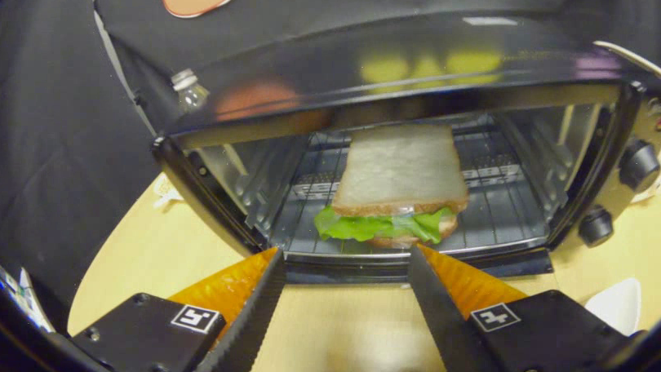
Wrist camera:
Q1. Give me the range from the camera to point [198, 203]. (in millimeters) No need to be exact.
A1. 168

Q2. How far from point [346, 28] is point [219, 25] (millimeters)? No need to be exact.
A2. 307

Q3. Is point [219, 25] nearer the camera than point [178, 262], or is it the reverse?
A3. point [178, 262]

